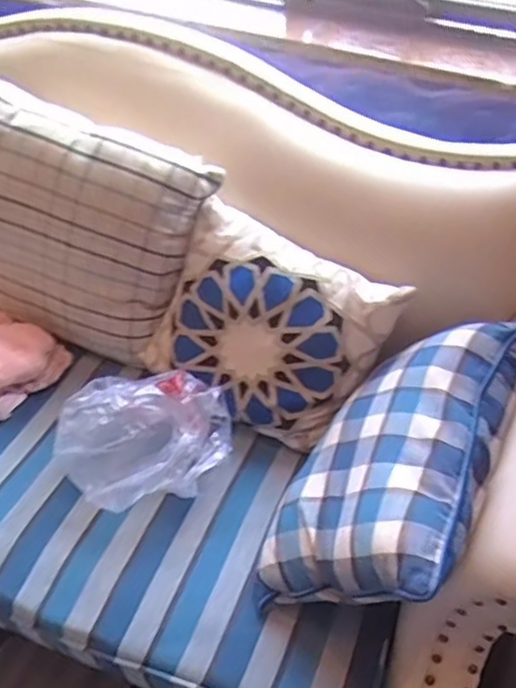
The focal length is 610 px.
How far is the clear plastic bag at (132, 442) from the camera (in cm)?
99.6
